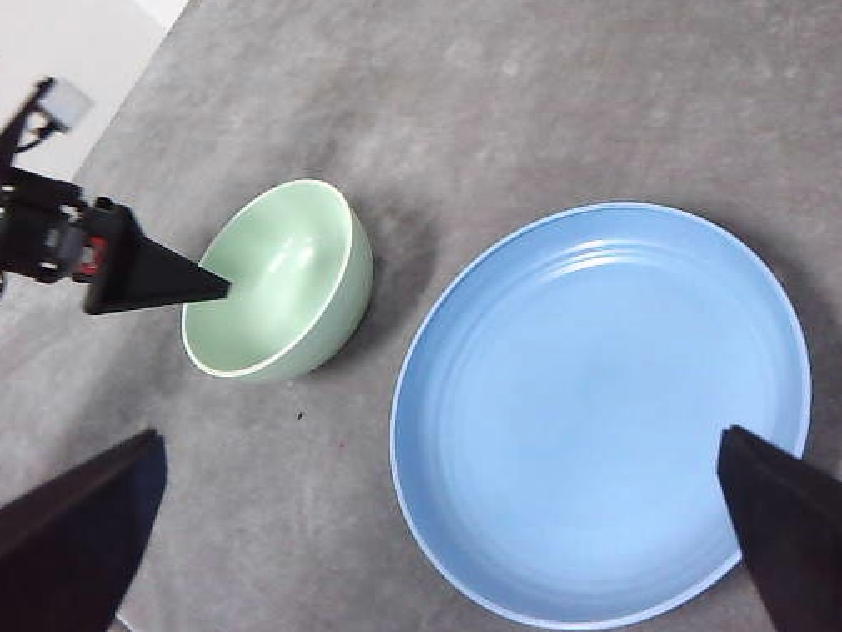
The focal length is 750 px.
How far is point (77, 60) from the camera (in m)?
1.495
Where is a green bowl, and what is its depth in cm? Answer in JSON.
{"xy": [282, 282], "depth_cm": 53.2}
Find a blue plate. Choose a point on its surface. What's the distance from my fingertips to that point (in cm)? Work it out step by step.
Where the fingertips would meet: at (448, 452), depth ~ 12.3 cm
Blue plate: at (606, 416), depth ~ 34.8 cm
Forward = object depth - fingertip depth = 34.8 - 12.3 = 22.5 cm
Right of the fingertips ~ 7.5 cm
Down from the fingertips ~ 3.7 cm
Straight-line distance = sqrt(forward**2 + right**2 + down**2) = sqrt(22.5**2 + 7.5**2 + 3.7**2) = 24.0 cm
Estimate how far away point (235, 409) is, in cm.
49.4
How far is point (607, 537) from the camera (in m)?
0.323
